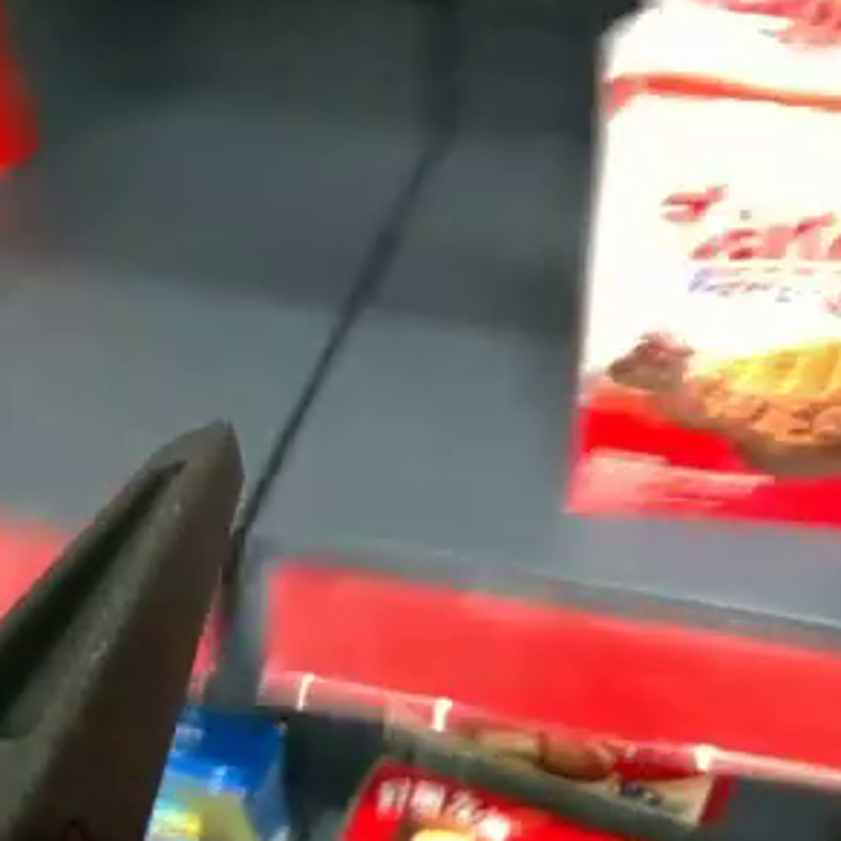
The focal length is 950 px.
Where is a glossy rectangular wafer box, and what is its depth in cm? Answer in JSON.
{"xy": [822, 174], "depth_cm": 22.8}
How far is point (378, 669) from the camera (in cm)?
30.2
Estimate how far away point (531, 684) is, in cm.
29.8
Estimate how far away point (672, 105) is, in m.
0.219
